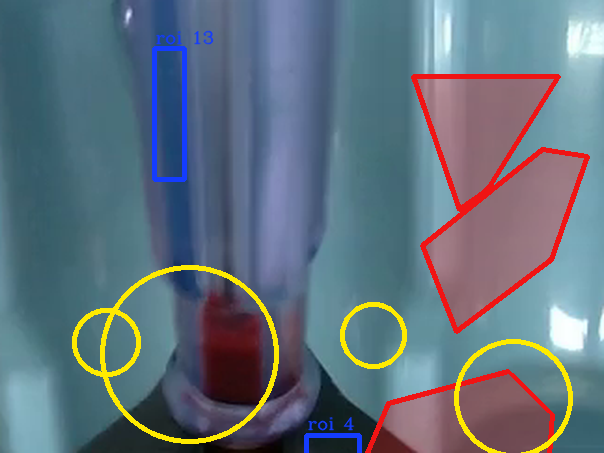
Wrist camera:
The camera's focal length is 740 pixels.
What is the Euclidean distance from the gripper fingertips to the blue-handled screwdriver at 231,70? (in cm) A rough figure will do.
9 cm
